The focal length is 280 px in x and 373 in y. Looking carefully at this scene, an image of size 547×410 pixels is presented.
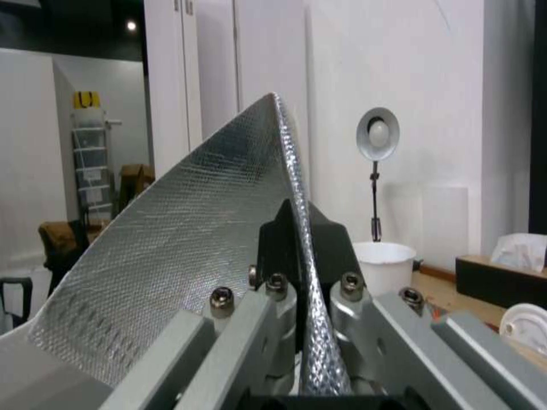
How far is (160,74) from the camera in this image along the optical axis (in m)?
1.289

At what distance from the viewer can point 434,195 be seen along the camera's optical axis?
89.7cm

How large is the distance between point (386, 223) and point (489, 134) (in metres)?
0.438

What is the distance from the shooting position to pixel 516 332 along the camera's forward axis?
1.568ft

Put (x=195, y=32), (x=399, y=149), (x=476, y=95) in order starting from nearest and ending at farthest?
1. (x=476, y=95)
2. (x=399, y=149)
3. (x=195, y=32)

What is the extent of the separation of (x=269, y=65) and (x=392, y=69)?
2.224 ft

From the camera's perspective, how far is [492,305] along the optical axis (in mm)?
709

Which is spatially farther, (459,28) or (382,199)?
(382,199)

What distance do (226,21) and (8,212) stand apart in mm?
2738

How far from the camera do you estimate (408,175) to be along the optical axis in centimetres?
104.1

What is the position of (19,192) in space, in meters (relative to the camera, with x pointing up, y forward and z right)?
(0.108, 2.698, -2.526)

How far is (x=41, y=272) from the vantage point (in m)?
2.177

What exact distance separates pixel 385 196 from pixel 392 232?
11.2 centimetres

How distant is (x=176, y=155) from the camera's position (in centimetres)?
127.2

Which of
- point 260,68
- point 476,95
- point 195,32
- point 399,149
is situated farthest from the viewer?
point 260,68

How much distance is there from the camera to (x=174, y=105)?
4.092 feet

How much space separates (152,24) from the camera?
1286mm

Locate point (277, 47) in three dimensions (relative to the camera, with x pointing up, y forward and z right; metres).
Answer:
(0.667, 1.538, 0.013)

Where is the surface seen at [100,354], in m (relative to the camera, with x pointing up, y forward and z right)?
(-0.067, 0.165, -0.105)

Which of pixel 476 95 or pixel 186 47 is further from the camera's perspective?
pixel 186 47

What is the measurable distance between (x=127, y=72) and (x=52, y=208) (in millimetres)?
3069

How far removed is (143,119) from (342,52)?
4.724 m

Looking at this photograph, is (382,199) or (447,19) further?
(382,199)
